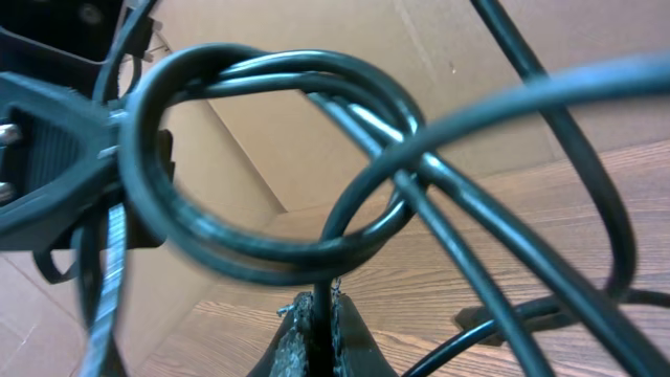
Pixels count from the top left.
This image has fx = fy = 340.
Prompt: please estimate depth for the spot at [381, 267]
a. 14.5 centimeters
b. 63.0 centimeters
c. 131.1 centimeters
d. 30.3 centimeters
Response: b

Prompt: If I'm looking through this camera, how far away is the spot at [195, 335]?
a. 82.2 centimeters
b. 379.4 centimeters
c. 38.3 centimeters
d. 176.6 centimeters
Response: a

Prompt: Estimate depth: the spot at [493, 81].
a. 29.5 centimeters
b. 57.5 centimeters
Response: b

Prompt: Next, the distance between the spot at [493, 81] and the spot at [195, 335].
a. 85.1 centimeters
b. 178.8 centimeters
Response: a

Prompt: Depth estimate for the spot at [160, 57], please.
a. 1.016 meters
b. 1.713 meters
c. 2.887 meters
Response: a

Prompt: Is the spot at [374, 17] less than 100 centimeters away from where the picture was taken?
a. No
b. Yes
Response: b

